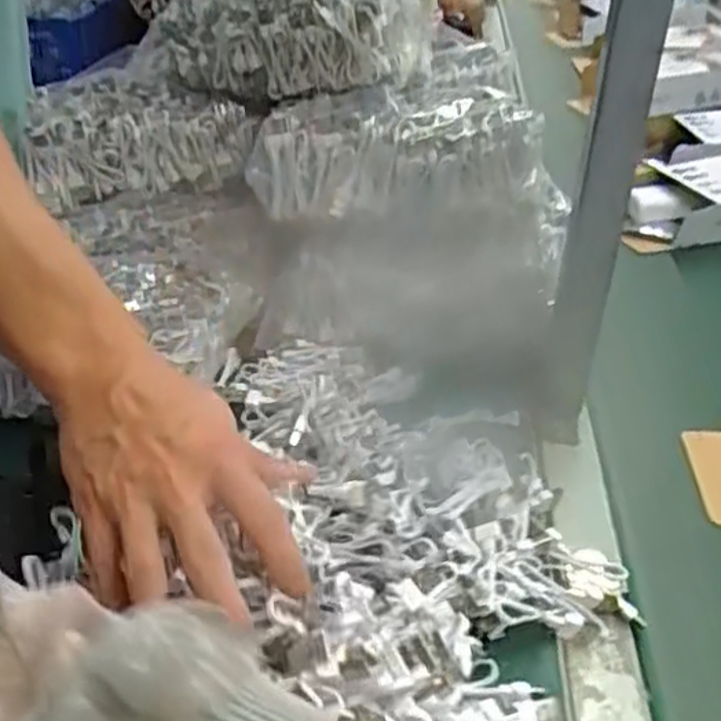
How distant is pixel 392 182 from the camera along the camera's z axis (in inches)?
26.17

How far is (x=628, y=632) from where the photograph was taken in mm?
502

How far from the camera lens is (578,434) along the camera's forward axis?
62.5cm

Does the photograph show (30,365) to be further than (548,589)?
No

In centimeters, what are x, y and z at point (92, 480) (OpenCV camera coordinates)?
(-12.7, 5.7, 41.3)

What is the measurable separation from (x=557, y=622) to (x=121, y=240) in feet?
1.443

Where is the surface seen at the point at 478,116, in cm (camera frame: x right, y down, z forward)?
(8.6, -18.0, 65.4)

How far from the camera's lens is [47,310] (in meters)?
0.415

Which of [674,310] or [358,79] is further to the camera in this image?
[674,310]

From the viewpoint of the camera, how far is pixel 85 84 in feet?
2.428

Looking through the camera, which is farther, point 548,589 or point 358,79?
point 358,79

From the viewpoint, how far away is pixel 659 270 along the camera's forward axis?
90.5 cm

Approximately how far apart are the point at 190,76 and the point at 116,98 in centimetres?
6.5

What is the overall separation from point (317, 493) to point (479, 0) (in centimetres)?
128.8

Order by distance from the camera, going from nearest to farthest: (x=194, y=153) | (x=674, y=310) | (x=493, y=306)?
1. (x=493, y=306)
2. (x=194, y=153)
3. (x=674, y=310)

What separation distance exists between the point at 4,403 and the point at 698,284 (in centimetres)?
67.2

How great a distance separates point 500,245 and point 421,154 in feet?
0.302

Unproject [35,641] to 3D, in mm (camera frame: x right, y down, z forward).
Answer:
(-104, 90, 277)

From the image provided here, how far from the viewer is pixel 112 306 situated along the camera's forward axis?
0.426 metres

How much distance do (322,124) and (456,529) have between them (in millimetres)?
315

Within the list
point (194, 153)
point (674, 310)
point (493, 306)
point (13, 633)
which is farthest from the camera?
point (674, 310)

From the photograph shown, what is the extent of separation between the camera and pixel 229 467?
1.339 feet

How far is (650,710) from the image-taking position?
466 mm
